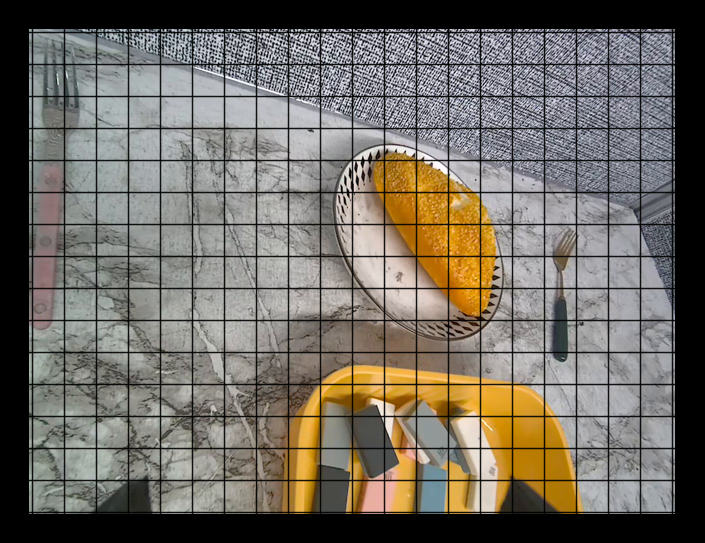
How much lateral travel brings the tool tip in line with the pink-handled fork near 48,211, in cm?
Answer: left by 19.0
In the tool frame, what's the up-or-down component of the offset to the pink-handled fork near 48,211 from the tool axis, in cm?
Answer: up by 2.2
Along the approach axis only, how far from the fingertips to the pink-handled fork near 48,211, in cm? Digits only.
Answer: 18.8
